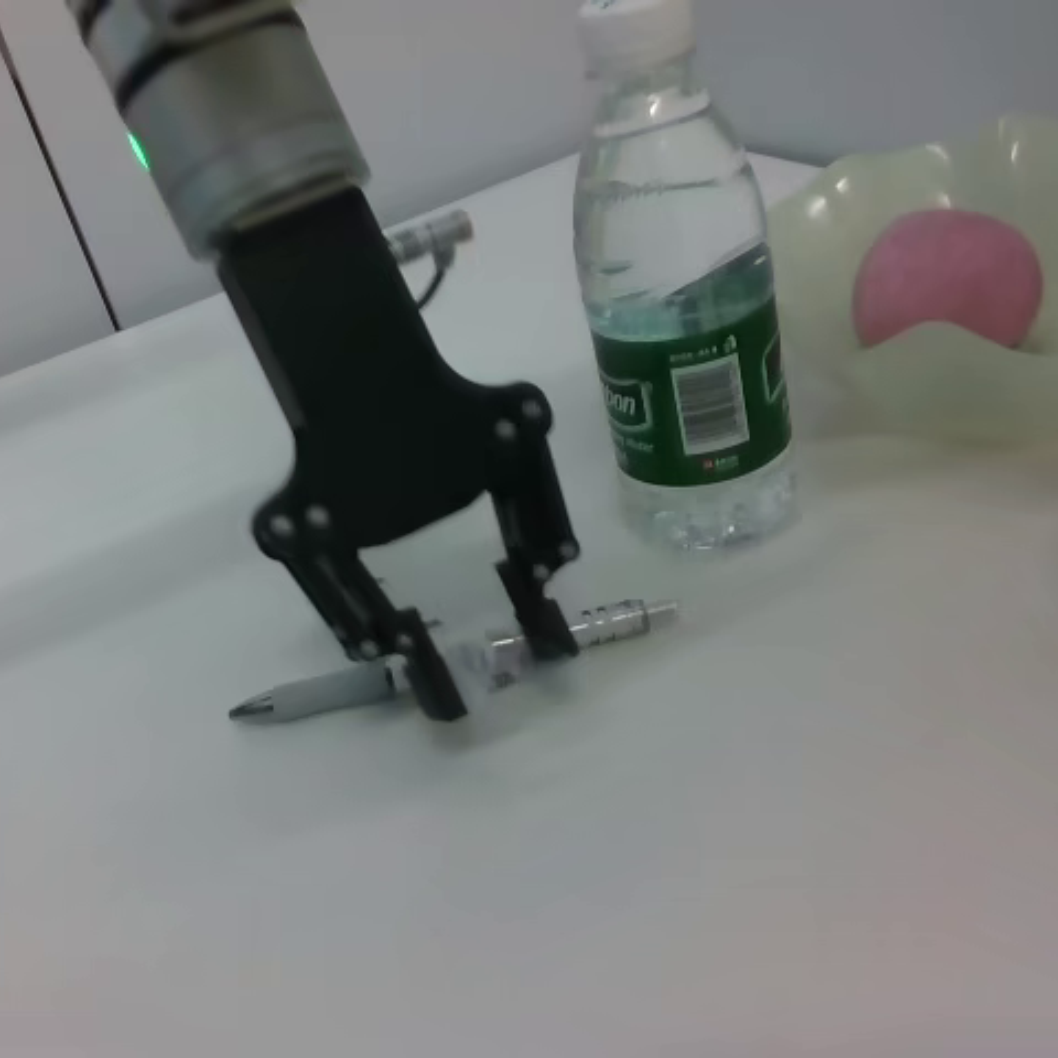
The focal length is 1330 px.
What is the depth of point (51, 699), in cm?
48.3
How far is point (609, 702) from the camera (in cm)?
40.1
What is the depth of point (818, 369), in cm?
51.2
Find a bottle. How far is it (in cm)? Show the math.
Position in the image: (675, 329)
Opposite edges: (580, 284), (770, 259)
Apparent size = √((770 - 580)² + (284 - 259)²) = 192 px
Actual size ≈ 5.8 cm
Distance = focal length · actual size / apparent size = 1330 · 5.8 / 192 = 40.2 cm
